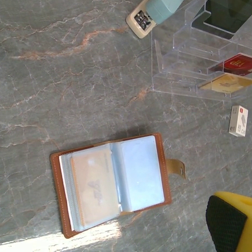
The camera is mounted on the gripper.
Is the gripper more to the left than the wallet located at [143, 172] is? (yes/no)
yes
Along the tool's pointing axis, how far past the tip is the wallet located at [143, 172]? (Unit: mm)
around 167 millimetres
